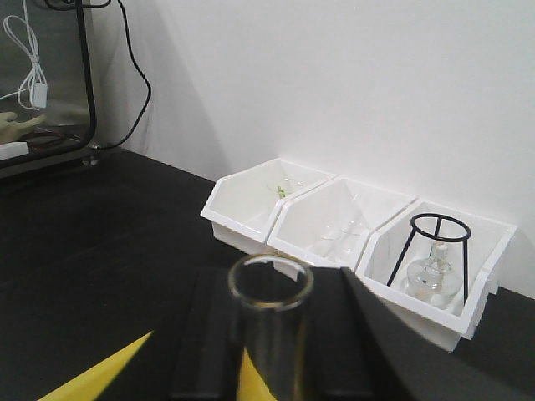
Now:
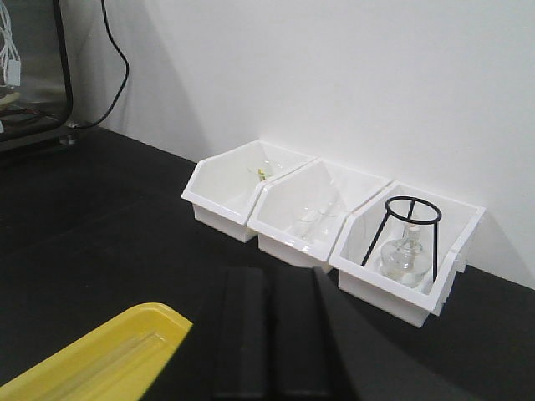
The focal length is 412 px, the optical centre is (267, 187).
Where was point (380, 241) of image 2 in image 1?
[406, 261]
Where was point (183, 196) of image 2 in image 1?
[202, 214]
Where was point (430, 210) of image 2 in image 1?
[458, 227]
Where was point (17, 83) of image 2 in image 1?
[43, 106]
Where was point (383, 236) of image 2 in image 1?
[409, 256]
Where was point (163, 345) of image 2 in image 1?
hidden
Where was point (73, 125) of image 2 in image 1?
[96, 146]
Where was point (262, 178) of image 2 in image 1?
[282, 195]
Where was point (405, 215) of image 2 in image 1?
[432, 233]
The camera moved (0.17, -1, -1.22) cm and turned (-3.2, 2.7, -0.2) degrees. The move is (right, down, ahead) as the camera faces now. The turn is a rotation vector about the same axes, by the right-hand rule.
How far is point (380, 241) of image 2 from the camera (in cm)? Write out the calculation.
In image 1: (406, 261)
Lens distortion: small
Without the rotation = (406, 261) rotated by (3.2, -2.7, 0.2) degrees = (383, 237)
Shift in y = 237 − 241 = -4 px, too small to triangulate
Depth by eye ≈ 66.4 cm
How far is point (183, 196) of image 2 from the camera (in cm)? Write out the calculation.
In image 1: (202, 214)
Lens distortion: small
Without the rotation = (202, 214) rotated by (3.2, -2.7, 0.2) degrees = (182, 191)
Shift in y = 191 − 196 = -5 px, too small to triangulate
Depth by eye ≈ 79.0 cm
